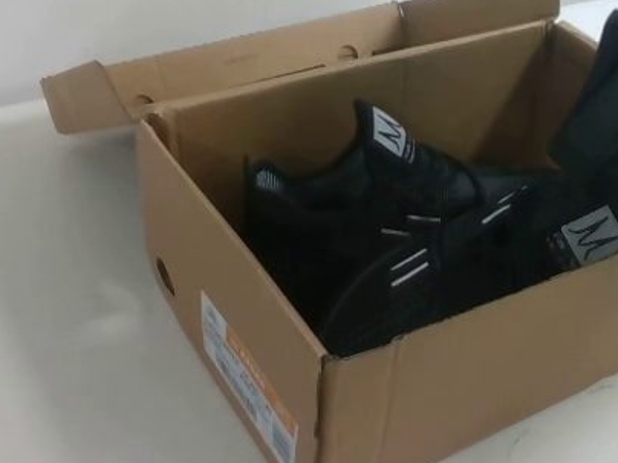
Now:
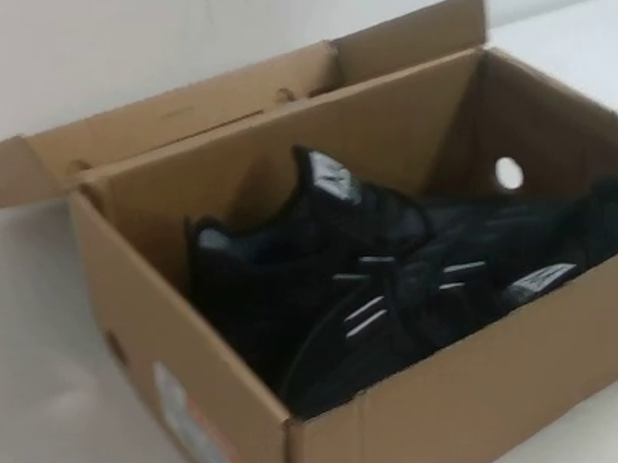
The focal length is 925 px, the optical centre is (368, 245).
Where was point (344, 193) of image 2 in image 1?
[400, 150]
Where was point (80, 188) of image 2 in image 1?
[147, 119]
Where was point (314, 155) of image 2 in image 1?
[373, 110]
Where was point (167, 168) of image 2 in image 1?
[231, 108]
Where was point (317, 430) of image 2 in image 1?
[351, 368]
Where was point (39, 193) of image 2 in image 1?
[106, 120]
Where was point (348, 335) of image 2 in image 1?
[392, 284]
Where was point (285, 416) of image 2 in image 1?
[322, 352]
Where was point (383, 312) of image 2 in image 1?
[427, 264]
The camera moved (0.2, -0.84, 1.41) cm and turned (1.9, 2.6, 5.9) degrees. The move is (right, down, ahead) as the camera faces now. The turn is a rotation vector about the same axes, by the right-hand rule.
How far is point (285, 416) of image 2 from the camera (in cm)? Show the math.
Same point in image 1: (322, 352)
Lens distortion: small
With the camera's turn undone = (322, 352) rotated by (-1.9, -2.6, -5.9) degrees = (292, 390)
Shift in y = 390 - 416 = -26 px
Pixels from centre = 390 - 245 = 145 px
Depth = (focal length · move down - pixels from centre · move ahead) / shift = (925 · (-0.84) - 145 · 1.41) / (-26) = (-777 - 204.45) / (-26) = -981.45 / (-26) = 37.7 cm
